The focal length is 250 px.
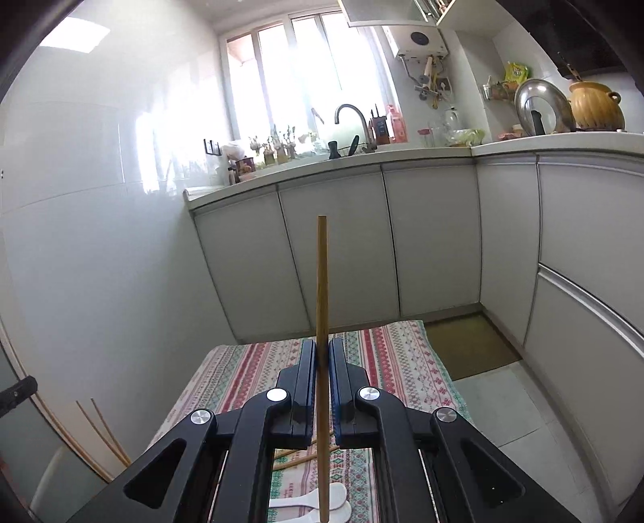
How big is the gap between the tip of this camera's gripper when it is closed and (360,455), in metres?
0.303

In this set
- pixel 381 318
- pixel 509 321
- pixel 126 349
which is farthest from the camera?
pixel 381 318

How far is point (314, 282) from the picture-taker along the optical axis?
3.404 feet

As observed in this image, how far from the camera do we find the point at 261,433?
5.9cm

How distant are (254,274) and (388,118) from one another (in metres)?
1.217

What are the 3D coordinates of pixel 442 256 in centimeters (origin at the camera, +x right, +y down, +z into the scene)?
(50.3, -10.8, 95.6)

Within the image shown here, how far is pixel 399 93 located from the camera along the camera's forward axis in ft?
3.737

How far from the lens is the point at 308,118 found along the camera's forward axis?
1.362 meters

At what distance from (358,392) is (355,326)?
105.1 centimetres

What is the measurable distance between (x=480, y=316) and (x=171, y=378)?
136.0cm

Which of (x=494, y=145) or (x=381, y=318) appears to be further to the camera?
(x=381, y=318)

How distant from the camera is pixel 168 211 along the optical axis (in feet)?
2.609

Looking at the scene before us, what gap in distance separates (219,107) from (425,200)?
1413 millimetres

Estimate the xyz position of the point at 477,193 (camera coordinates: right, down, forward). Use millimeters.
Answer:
(641, -369, 837)

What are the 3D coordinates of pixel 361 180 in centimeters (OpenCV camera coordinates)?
(14.3, -38.3, 87.1)

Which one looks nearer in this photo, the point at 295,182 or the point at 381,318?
the point at 295,182

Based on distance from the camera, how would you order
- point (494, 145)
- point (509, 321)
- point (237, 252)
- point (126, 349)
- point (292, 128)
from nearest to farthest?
point (126, 349)
point (494, 145)
point (509, 321)
point (237, 252)
point (292, 128)

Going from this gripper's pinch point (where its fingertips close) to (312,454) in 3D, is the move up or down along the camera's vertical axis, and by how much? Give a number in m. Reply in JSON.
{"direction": "down", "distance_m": 0.242}

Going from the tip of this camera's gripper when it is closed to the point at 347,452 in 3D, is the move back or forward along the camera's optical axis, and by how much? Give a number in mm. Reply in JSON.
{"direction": "forward", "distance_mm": 195}

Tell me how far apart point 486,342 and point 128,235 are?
4.588ft

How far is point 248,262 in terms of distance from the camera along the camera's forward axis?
3.367 ft

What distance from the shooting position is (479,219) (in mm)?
877

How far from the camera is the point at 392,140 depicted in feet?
4.248

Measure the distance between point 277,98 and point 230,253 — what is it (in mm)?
1182

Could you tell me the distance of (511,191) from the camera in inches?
23.99

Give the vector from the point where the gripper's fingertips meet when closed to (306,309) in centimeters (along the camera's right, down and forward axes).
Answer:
(-7.7, 8.3, 96.2)

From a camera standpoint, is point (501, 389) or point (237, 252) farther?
point (237, 252)
